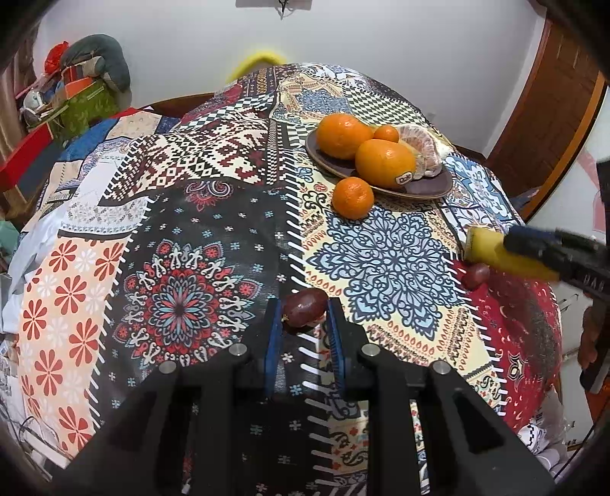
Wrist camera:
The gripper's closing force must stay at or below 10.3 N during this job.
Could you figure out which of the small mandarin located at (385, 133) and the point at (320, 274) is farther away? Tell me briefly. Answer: My answer is the small mandarin located at (385, 133).
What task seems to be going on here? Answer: Grippers seem to be picking up pieces of food from a patterned cloth.
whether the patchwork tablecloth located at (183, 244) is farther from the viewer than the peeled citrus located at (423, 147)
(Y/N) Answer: N
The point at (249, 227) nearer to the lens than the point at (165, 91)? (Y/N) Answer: Y
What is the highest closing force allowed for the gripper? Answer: The highest closing force allowed is 10.3 N.
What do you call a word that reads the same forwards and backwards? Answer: A palindrome
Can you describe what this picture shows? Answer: Black grippers reach over a bed-like surface covered in a patchwork-print cloth, with orange fruit on a dark plate, small dark red oval items and a yellow object held at the right.
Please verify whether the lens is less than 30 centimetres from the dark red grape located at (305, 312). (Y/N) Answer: Y
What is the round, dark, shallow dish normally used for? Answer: Holding or serving food
